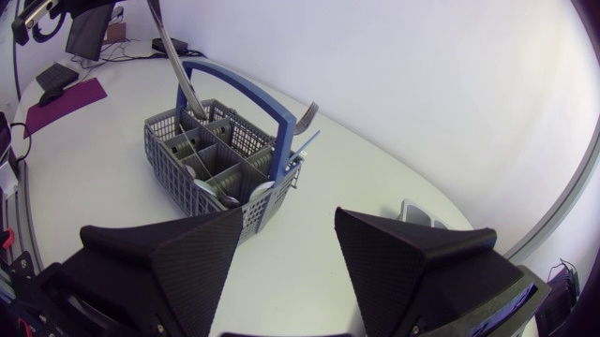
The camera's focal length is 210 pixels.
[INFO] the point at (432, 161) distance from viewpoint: 622 mm
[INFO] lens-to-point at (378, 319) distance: 60 mm
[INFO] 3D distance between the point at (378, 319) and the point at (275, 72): 845 mm
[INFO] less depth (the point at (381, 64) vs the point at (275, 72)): the point at (381, 64)
